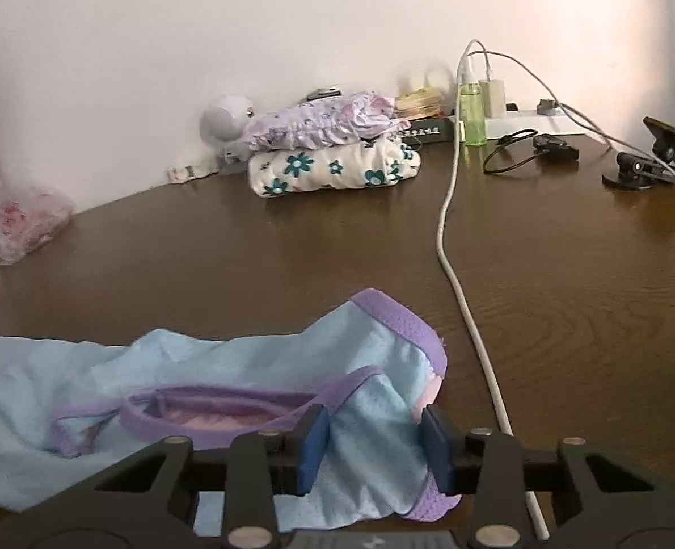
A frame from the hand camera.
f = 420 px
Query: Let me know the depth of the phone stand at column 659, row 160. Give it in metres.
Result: Approximately 0.339m
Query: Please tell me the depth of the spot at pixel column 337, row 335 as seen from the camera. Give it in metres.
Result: Approximately 0.173m
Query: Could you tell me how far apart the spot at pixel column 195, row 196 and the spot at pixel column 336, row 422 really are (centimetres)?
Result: Approximately 54.5cm
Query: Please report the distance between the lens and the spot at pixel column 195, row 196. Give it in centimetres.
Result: Approximately 60.7cm
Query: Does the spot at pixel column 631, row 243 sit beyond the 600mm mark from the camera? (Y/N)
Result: N
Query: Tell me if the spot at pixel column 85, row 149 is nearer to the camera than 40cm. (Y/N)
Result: N
